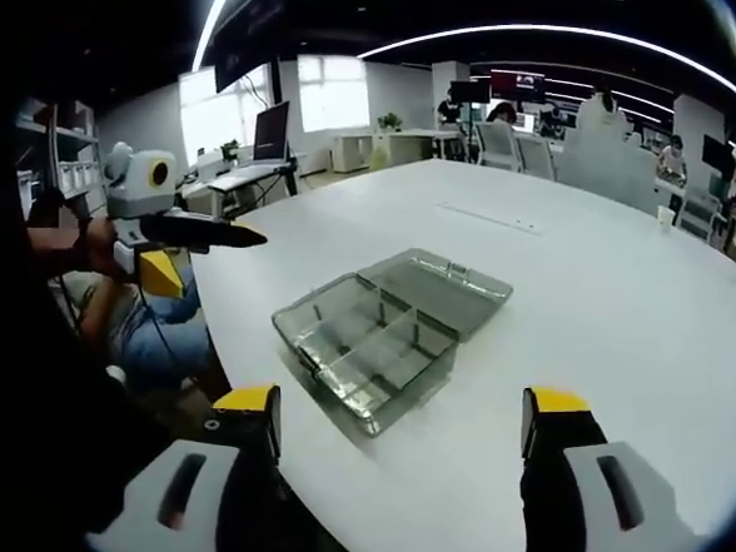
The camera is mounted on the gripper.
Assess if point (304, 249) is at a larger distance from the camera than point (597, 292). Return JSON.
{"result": true}
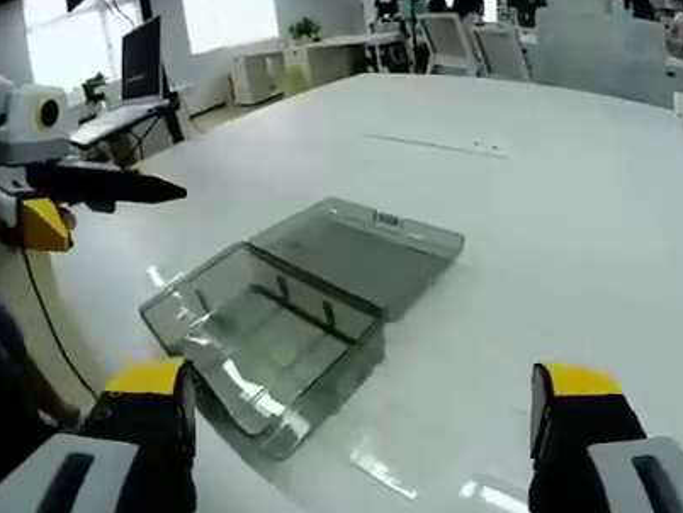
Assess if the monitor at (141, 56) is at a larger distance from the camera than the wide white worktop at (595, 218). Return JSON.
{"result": true}
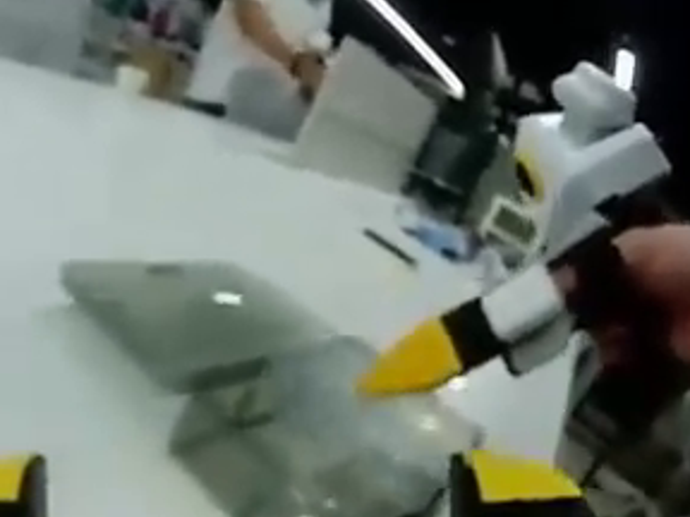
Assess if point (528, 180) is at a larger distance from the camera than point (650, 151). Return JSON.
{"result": true}
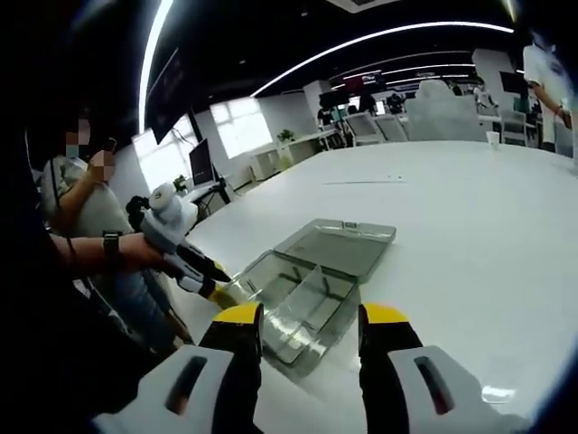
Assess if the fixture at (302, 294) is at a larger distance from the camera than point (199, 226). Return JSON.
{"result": false}
